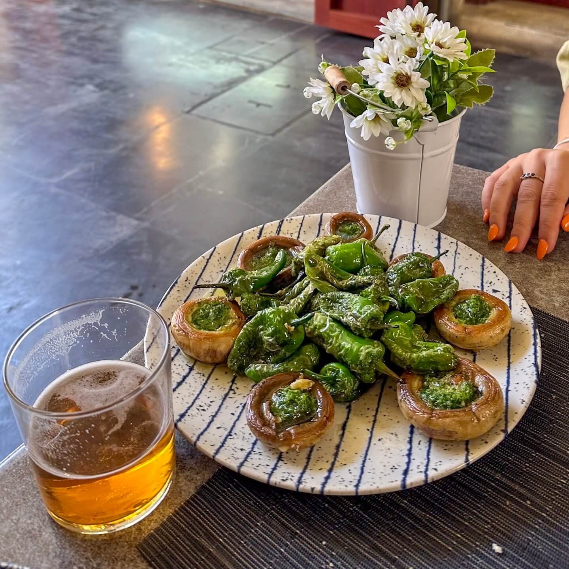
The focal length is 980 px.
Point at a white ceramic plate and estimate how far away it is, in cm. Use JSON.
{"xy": [372, 416], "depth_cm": 60.0}
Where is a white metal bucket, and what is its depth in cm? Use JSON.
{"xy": [404, 171], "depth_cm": 77.0}
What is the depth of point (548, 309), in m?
0.716
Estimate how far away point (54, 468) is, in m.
0.522
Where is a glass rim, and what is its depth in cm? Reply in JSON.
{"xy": [103, 407], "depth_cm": 50.5}
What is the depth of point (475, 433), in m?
0.565
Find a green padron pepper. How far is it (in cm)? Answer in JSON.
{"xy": [346, 346], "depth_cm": 60.8}
